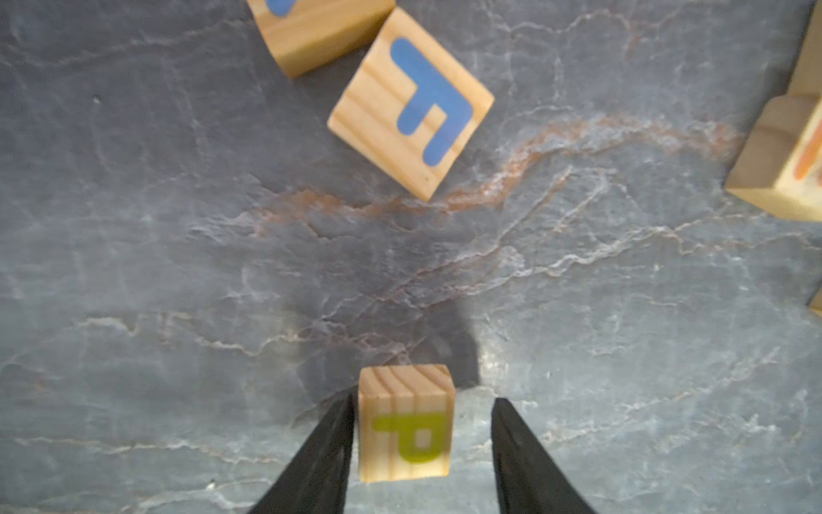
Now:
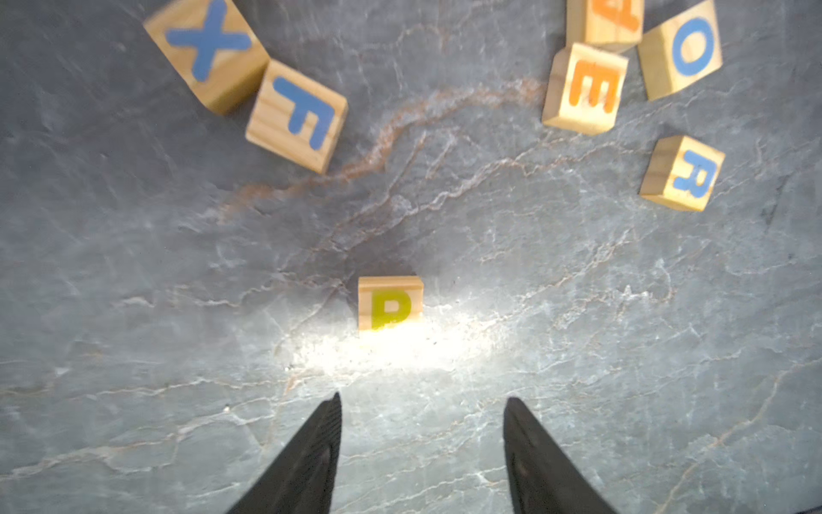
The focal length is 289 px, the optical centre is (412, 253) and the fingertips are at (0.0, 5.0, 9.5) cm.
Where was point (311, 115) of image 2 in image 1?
[437, 110]
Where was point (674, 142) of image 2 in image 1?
out of view
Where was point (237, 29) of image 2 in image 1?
out of view
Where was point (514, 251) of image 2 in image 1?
[637, 348]
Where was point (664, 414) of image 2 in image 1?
out of view
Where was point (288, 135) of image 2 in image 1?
[394, 133]
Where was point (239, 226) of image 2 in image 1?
[281, 246]
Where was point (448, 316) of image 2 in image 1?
[531, 416]
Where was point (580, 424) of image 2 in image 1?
out of view
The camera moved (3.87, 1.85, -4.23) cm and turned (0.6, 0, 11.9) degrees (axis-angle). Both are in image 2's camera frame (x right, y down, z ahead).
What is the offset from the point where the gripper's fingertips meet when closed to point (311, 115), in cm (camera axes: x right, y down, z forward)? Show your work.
In image 1: (437, 110)
Lens distortion: small
Corrected for the turn = (437, 110) rotated by (-0.6, 0, -11.9) degrees = (407, 112)
Disparity in x = 407 - 311 = 96 px
Pixels from centre = 407 - 412 = -5 px
Depth = (focal length · move right - pixels from centre · move ahead) / disparity = (289 · 3.87 - (-5) · (-4.23)) / 96 = (1118.43 - 21.15) / 96 = 1097.28 / 96 = 11.4 cm
Right of the camera ≈ -4.1 cm
Down from the camera ≈ -5.2 cm
From the fingertips = (right, down, depth) - fingertips = (-4.1, -5.2, 11.4) - (0.0, 5.0, 9.5) = (-4.1, -10.2, 1.9) cm
Would the fingertips close on that exact spot? no
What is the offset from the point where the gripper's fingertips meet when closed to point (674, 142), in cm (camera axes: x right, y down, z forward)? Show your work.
In image 1: out of view, so can't triangulate
Depth by eye ≈ 14.9 cm
Right of the camera ≈ 13.5 cm
Down from the camera ≈ -5.4 cm
From the fingertips = (right, down, depth) - fingertips = (13.5, -5.4, 14.9) - (0.0, 5.0, 9.5) = (13.5, -10.4, 5.4) cm
Would the fingertips close on that exact spot? no
